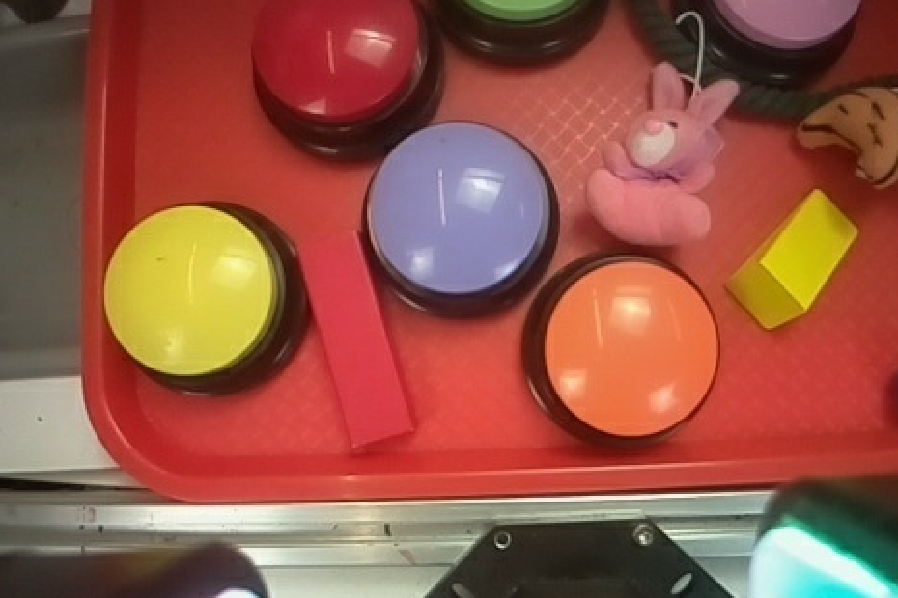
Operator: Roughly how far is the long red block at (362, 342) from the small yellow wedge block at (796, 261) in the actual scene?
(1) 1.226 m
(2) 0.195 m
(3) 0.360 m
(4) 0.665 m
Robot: 2
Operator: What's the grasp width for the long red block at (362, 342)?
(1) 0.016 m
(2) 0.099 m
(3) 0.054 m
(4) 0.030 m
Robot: 4
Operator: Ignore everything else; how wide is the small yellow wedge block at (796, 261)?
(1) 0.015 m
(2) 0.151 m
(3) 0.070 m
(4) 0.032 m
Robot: 4
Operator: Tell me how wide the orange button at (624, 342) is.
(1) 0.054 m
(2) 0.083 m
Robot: 2
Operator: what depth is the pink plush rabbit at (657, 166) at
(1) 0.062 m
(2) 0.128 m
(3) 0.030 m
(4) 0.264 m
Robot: 4
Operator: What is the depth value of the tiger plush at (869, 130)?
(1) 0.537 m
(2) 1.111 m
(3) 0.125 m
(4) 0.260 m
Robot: 4
